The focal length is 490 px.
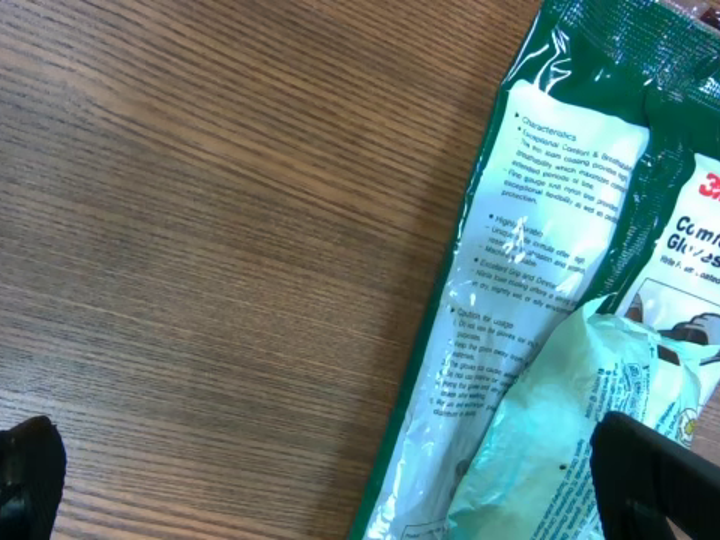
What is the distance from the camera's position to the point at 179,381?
0.542 feet

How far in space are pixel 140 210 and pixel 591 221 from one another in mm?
150

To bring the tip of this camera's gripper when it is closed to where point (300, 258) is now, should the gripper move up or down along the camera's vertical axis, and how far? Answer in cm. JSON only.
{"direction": "up", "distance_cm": 3.8}

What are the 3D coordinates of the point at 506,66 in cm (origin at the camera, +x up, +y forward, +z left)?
(6.9, 16.8, -5.0)

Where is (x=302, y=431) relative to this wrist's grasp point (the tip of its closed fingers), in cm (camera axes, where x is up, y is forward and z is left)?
(-2.6, 8.4, 1.6)

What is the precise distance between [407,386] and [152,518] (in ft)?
0.34

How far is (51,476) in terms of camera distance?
8.1 cm

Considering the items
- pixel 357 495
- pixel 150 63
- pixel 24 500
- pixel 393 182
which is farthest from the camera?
pixel 357 495

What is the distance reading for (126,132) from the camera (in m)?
0.15

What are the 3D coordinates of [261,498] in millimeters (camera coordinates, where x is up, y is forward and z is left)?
(-86, 181, 37)

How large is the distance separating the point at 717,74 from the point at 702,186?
3.8 centimetres

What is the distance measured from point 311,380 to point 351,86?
10.2 cm

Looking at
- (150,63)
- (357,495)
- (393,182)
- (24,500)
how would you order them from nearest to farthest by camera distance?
(24,500), (150,63), (393,182), (357,495)

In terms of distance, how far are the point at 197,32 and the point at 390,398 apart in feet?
0.46

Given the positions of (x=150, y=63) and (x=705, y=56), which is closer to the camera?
(x=150, y=63)

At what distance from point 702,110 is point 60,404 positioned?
0.24 metres

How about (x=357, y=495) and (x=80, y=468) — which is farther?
(x=357, y=495)

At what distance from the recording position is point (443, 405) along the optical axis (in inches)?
6.65

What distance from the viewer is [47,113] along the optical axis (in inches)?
5.54

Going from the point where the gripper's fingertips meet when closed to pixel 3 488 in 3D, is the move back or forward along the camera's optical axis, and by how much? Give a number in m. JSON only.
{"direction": "back", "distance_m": 0.026}

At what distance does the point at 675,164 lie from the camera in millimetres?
173

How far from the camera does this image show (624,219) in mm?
172

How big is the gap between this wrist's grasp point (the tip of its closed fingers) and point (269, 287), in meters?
0.08

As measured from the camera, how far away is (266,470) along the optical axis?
179 millimetres

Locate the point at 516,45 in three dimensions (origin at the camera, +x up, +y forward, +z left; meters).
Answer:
(0.076, 0.167, -0.053)

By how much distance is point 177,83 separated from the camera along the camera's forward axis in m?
0.15

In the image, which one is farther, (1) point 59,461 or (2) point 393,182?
(2) point 393,182
